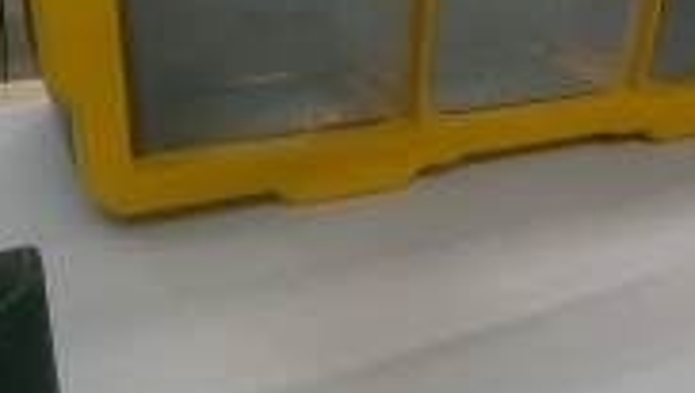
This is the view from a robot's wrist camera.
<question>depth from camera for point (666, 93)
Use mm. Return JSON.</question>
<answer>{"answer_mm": 396}</answer>
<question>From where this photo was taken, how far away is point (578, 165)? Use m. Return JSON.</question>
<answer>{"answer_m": 0.375}</answer>
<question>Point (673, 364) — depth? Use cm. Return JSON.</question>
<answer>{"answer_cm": 25.1}</answer>
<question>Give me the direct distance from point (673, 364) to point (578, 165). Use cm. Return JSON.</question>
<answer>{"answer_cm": 14.0}</answer>
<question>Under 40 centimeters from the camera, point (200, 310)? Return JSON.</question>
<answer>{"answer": true}</answer>
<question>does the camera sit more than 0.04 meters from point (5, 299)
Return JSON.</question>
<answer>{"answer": true}</answer>
